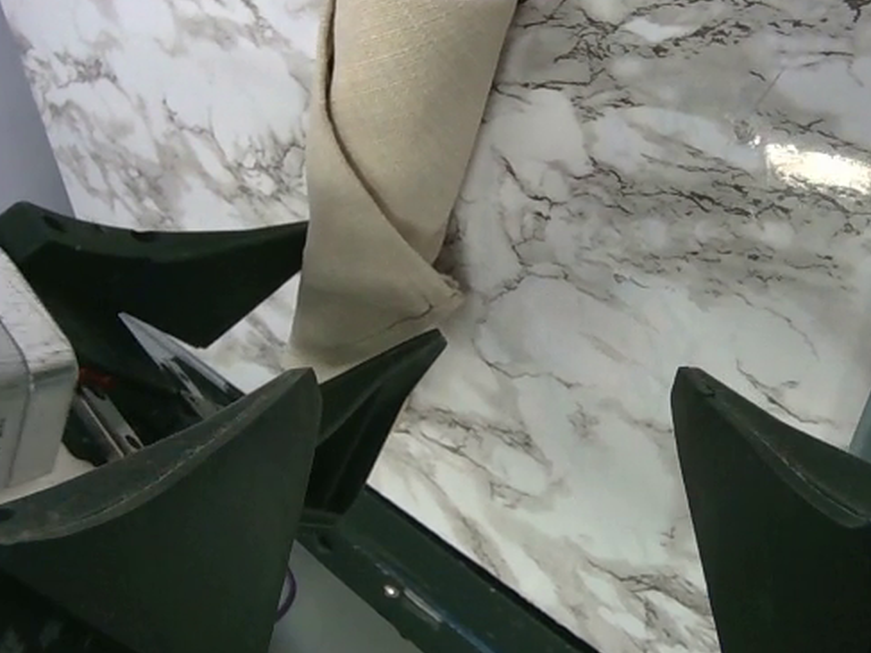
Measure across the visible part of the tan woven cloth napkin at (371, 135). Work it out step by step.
Physical span ≈ 5.5 cm
Edges: (312, 126), (471, 152)
Span in the image = √((471 − 312)² + (152 − 126)²) = 161 px
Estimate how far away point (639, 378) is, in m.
0.260
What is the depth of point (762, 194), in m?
0.201
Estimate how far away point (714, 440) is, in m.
0.117
